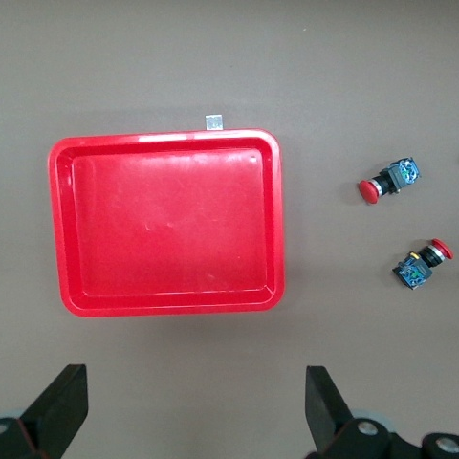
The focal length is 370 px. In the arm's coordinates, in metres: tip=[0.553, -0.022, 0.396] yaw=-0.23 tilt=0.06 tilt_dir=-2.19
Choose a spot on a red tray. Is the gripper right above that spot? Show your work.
Red tray: pixel (60, 229)
Spot straight below the gripper: (220, 235)
Offset right in the image ≈ -0.234 m
Offset up in the image ≈ 0.017 m
Image right, in the arm's axes = (cos(yaw), sin(yaw)) = (cos(-0.23), sin(-0.23)) = (0.974, -0.228)
Image up, in the arm's axes = (-sin(yaw), cos(yaw)) = (0.228, 0.974)
Move = offset right × image right + offset up × image up = -0.234 × (0.974, -0.228) + 0.017 × (0.228, 0.974) = (-0.224, 0.070) m
Target = tip + move = (0.553, -0.022) + (-0.224, 0.070) = (0.329, 0.048) m
Distance to move = √((-0.224)² + 0.070²) = 0.235 m
Lined up (within 0.02 m)? 0.235 ≥ 0.02, so no
